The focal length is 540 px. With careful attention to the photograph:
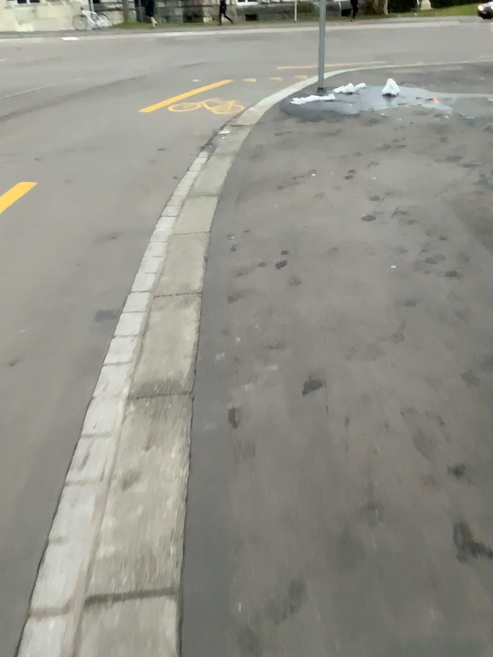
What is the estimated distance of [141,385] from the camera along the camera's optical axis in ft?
7.06

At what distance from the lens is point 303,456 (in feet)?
5.81

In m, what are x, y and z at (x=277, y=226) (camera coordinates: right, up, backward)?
(0.20, 0.61, -3.47)

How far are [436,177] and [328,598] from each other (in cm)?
360

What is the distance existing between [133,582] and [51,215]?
3007 millimetres

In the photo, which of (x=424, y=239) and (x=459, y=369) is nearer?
(x=459, y=369)

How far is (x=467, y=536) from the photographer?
148 cm

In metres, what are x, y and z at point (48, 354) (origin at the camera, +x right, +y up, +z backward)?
(-0.87, -0.14, -2.39)

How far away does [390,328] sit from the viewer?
2.39 metres

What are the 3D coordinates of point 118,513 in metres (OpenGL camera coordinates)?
(-0.38, -0.58, -1.64)

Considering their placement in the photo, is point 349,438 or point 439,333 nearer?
point 349,438

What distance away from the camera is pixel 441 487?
64.4 inches

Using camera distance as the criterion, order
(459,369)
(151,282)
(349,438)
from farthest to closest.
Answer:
(151,282) → (459,369) → (349,438)

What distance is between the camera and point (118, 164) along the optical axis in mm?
4852

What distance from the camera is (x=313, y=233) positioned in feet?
10.9

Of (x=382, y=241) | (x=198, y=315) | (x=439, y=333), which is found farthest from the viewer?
(x=382, y=241)

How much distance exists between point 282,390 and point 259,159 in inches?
125

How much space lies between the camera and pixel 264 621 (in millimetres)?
1318

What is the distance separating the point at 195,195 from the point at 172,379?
2264mm

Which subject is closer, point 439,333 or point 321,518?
point 321,518

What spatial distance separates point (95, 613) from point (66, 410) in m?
0.86

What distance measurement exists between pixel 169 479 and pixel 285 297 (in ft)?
3.96

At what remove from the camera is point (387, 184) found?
4066mm
